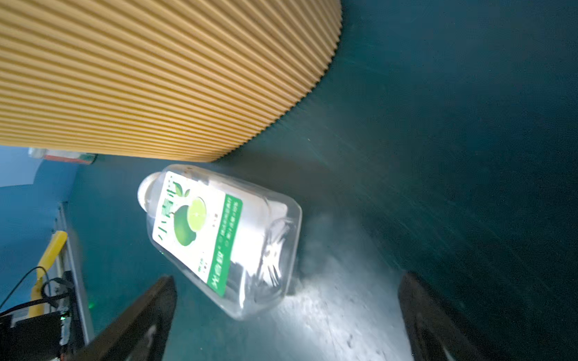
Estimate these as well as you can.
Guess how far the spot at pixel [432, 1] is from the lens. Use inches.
roughly 4.8 inches
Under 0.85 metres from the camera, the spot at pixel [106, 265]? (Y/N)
Y
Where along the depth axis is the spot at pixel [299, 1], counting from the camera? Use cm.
roughly 11.2 centimetres
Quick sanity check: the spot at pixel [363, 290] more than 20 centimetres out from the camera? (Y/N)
N
